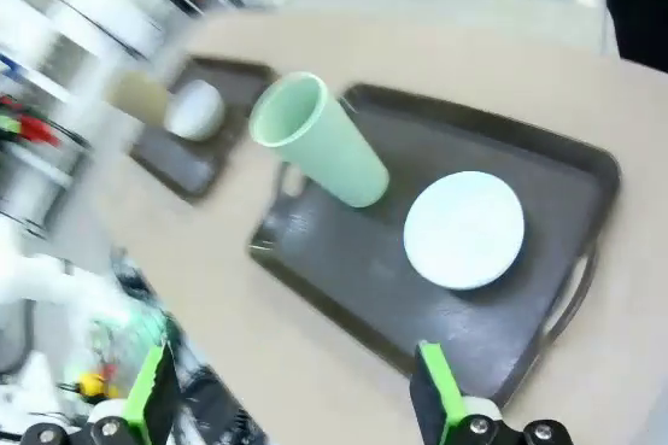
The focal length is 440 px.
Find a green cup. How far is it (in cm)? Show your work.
Pixel: (332, 135)
Opposite edges: (303, 171), (345, 112)
Size in the image = sqrt((345 - 303)**2 + (171 - 112)**2) = 72 px
Actual size ~ 7.2 cm
Depth = focal length * actual size / size in the image = 440 * 7.2 / 72 = 44.0 cm
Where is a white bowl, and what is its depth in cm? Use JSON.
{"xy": [463, 234], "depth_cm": 38.4}
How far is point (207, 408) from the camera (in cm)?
72.3
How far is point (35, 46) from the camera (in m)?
3.419
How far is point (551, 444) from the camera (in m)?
0.080
